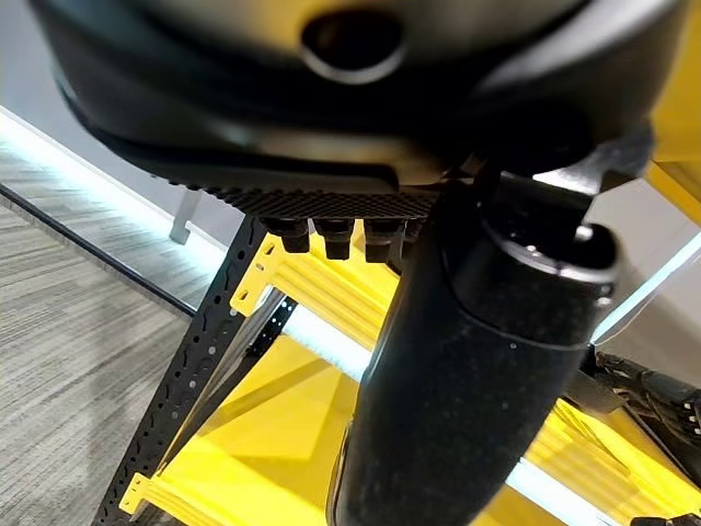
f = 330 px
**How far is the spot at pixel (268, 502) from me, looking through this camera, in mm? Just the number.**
496

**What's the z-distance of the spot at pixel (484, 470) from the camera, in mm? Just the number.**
73

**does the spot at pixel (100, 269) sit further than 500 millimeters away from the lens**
Yes

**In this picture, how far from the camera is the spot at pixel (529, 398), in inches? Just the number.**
2.6

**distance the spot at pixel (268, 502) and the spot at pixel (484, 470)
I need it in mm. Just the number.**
539

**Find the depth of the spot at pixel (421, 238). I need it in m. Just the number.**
0.071

